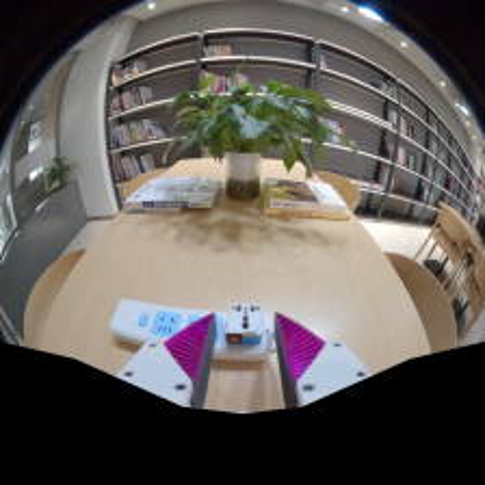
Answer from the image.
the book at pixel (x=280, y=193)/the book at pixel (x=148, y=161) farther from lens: The book at pixel (x=148, y=161)
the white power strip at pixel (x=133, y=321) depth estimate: 18.4 centimeters
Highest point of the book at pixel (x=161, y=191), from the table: 3.6 centimeters
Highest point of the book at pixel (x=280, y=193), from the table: 4.3 centimeters
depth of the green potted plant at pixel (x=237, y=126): 29.4 centimeters
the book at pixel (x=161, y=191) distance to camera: 48.5 centimeters
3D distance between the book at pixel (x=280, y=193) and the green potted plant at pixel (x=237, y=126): 21.0 centimeters
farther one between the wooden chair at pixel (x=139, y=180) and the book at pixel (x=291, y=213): The wooden chair
